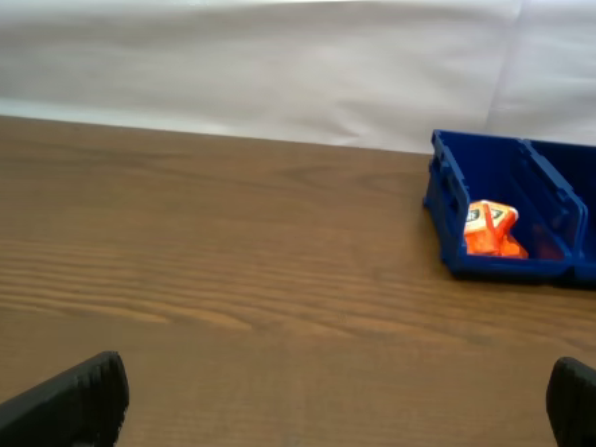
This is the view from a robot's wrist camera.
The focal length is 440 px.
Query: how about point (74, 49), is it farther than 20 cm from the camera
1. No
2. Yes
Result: 2.
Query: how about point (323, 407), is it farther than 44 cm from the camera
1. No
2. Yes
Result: 1.
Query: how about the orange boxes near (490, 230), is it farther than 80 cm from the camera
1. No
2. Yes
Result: 1.
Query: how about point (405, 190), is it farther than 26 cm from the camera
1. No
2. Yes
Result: 2.
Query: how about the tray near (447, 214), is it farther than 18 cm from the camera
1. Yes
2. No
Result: 1.
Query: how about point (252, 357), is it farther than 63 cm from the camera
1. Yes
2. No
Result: 2.
